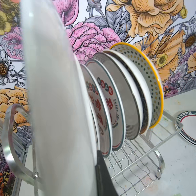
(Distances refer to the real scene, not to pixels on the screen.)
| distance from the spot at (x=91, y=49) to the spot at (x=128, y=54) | 27.6 cm. |
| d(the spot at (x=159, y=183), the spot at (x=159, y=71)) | 47.4 cm. |
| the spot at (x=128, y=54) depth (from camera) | 22.2 cm. |
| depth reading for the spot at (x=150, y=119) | 21.1 cm. |
